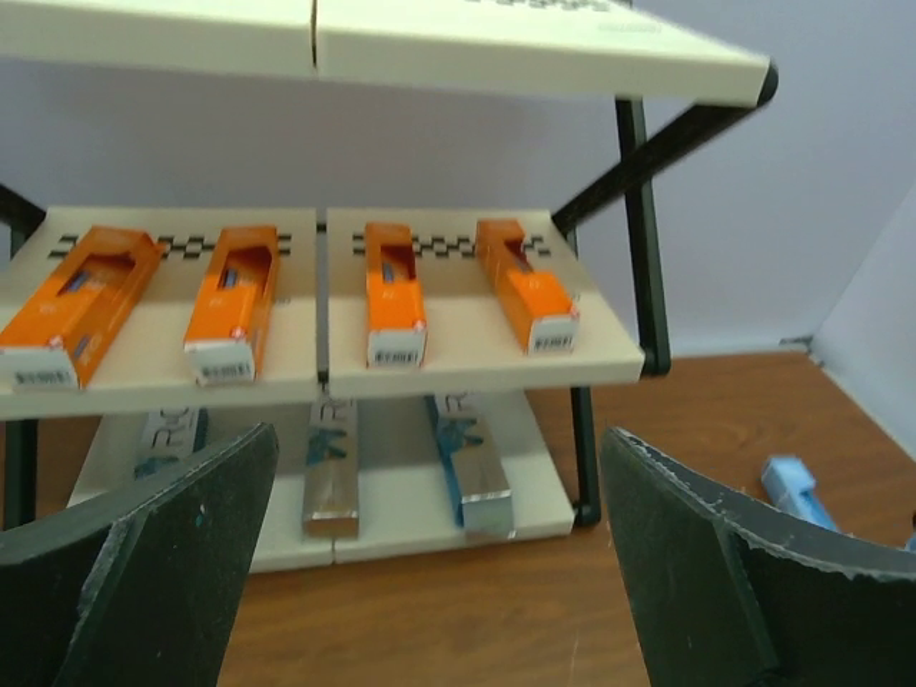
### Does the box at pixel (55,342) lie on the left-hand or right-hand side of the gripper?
Left

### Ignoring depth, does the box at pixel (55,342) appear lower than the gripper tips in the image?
No

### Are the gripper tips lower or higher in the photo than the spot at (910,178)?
Lower

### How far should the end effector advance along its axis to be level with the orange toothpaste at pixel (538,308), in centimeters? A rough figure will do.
20 cm

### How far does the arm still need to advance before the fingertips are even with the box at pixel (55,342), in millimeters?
128 mm

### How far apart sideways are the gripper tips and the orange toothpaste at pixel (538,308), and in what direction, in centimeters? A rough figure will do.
Right by 6 cm

